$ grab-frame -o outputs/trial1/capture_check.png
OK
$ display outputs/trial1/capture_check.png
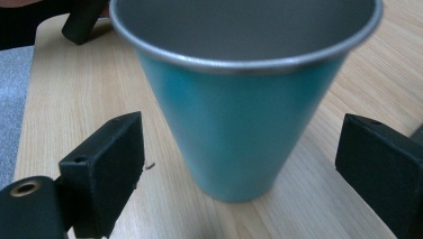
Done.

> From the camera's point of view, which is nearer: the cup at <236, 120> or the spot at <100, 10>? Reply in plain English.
Should be the cup at <236, 120>.
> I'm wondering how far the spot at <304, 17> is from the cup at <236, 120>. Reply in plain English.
I get 6.6 cm.
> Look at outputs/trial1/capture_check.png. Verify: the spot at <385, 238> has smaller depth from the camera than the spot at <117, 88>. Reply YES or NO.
YES
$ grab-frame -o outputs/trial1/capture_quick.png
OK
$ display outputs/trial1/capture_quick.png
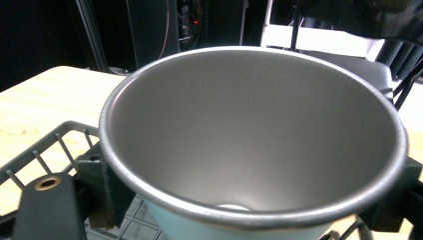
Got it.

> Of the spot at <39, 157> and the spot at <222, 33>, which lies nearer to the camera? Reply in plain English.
The spot at <39, 157> is the nearer one.
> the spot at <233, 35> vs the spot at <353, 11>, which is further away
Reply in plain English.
The spot at <233, 35>, by depth.
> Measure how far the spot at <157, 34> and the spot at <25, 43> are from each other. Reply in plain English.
My estimate is 64.0 cm.
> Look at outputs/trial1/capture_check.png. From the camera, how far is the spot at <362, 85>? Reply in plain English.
Somewhere near 20.9 cm.
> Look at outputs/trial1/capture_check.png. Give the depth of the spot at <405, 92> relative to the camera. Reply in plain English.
Estimated at 20.2 cm.
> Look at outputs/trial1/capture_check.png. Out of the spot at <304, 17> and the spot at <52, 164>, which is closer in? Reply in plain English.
Pretty sure it's the spot at <304, 17>.
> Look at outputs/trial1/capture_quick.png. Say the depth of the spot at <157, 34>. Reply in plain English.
Somewhere near 120.4 cm.
